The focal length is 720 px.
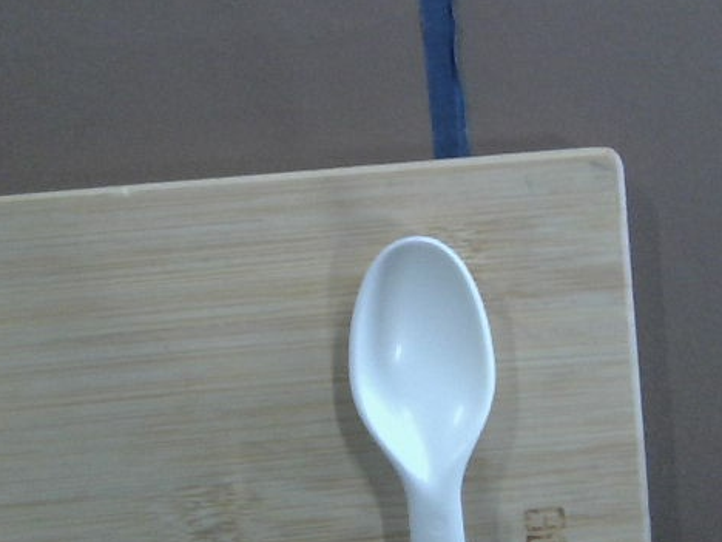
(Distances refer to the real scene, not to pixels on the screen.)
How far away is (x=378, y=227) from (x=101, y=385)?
0.248 ft

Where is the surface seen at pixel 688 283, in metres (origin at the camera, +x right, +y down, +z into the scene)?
(0.086, 0.003, 0.187)

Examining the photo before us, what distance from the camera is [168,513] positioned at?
171mm

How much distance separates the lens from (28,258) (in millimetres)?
172

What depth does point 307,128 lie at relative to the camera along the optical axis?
18.7 centimetres

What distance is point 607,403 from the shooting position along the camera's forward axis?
170 millimetres

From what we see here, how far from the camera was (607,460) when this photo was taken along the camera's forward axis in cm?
17.0

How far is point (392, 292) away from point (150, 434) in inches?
2.63

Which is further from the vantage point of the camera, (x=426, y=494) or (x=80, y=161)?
(x=80, y=161)

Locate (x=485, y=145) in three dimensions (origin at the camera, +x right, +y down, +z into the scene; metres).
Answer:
(0.032, -0.033, 0.187)

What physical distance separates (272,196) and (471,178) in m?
0.048

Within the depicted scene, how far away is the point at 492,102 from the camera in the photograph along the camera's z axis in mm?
187

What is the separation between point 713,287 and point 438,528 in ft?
0.317

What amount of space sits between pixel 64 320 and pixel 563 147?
5.19 inches

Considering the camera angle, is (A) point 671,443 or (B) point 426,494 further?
(A) point 671,443

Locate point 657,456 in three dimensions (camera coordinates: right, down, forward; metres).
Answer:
(0.078, 0.049, 0.186)

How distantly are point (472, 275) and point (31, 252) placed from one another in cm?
10.5

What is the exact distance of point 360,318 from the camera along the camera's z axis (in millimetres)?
162

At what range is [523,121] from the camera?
187 millimetres

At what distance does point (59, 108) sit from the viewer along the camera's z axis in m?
0.188
